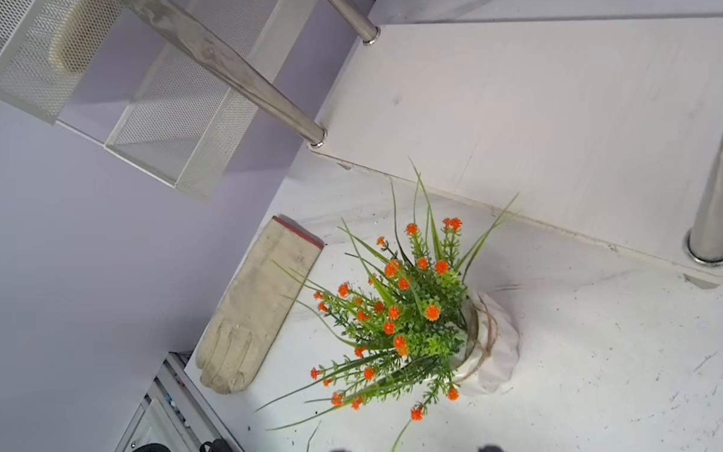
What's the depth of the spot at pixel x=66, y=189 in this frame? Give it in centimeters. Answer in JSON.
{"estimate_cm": 58.2}

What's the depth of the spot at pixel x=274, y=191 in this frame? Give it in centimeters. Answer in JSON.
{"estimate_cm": 75.9}

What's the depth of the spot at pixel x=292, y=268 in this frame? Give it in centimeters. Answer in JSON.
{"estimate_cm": 59.8}

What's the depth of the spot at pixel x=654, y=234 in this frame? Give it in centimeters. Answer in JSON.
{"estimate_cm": 27.2}

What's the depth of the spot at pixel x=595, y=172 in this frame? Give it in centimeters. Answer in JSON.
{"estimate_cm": 31.7}

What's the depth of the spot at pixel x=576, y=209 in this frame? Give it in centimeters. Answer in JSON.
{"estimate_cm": 31.5}

